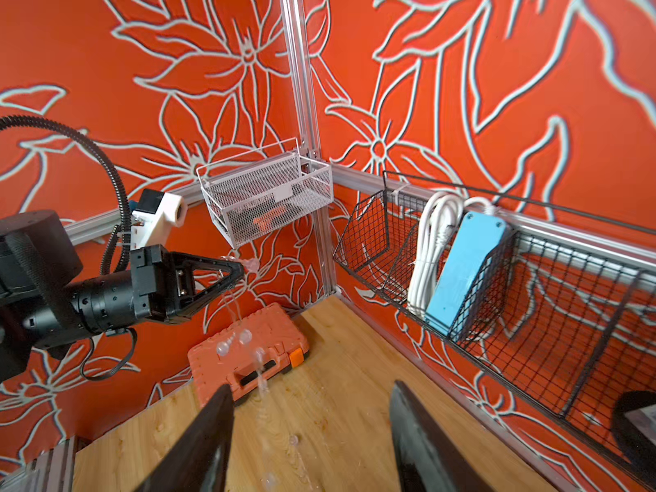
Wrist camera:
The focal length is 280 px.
The spot at (7, 79) or the spot at (65, 254), farther from camera? Answer: the spot at (7, 79)
Let me know the depth of the spot at (616, 289). Answer: roughly 34.1 centimeters
How far back is the spot at (486, 144) relative to the spot at (168, 317), as seen by the camera? Answer: roughly 11.1 centimeters
How far is the spot at (546, 184) from me, looking through this camera? Answer: roughly 35.2 centimeters
